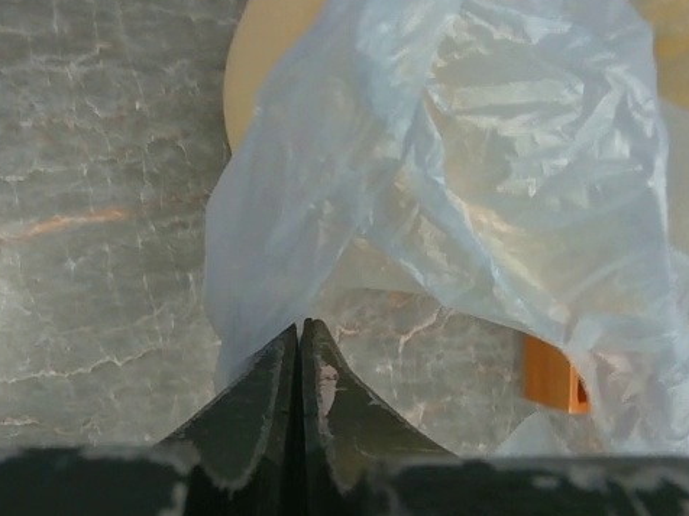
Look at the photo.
I want to know how far the spot at (190, 152) is from the camera. In m, please. 0.372 meters
What's the z-distance of the spot at (48, 336) from the camera in m? 0.339 meters
Pick the farther one: the spot at (471, 448) or the spot at (206, 88). The spot at (471, 448)
What's the z-distance of the spot at (209, 100) from the camera in m? 0.376 meters
